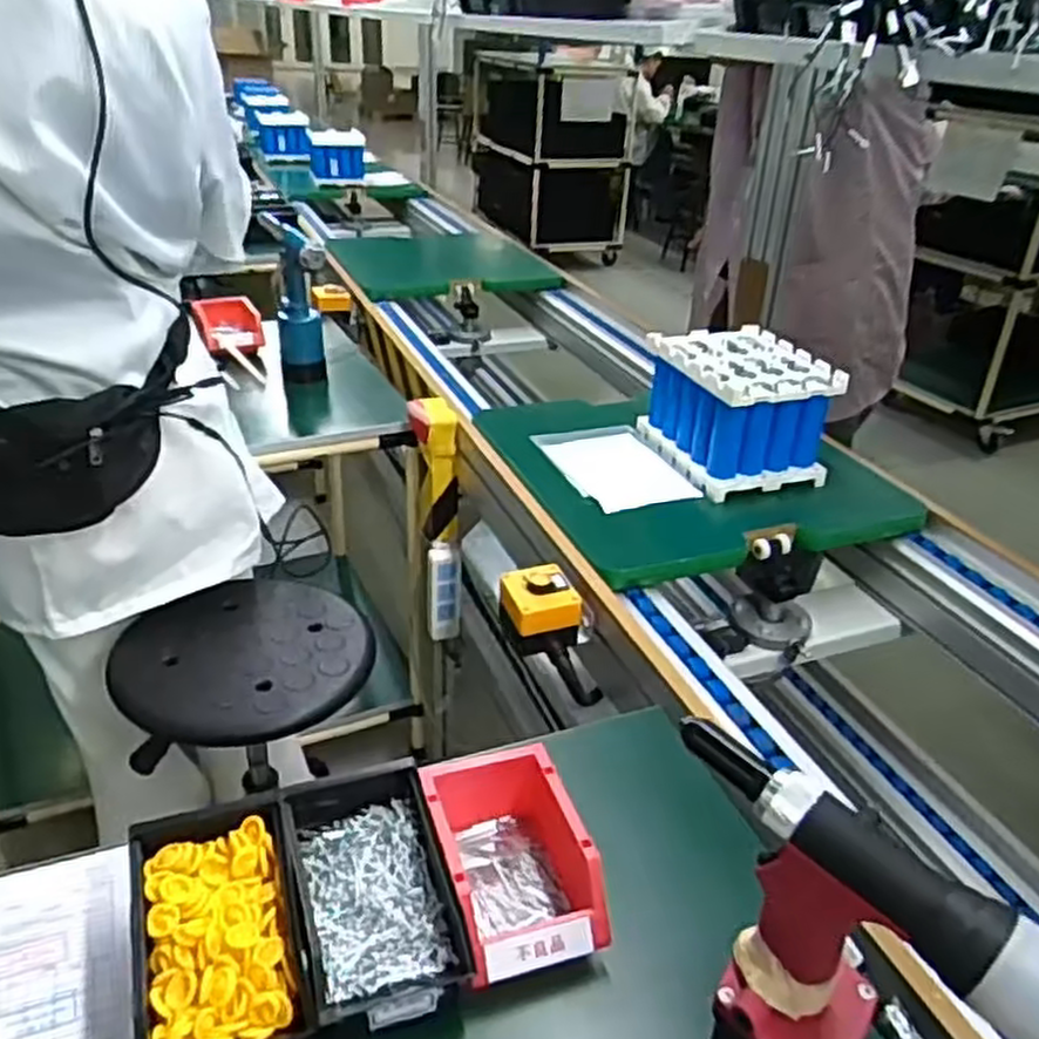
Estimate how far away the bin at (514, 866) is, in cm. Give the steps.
Endpoints: (493, 750), (550, 967)
Actual span ~ 17.1 cm
Span in the image = sqrt((550 - 493)**2 + (967 - 750)**2) = 224 px
Focal length ~ 880 px
Depth = focal length * actual span / span in the image = 880 * 17.1 / 224 = 67.2 cm
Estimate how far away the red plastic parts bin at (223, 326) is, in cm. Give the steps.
Endpoints: (195, 326), (262, 326)
Actual span ~ 12.7 cm
Span in the image = 262 - 195 = 67 px
Depth = focal length * actual span / span in the image = 880 * 12.7 / 67 = 166.8 cm
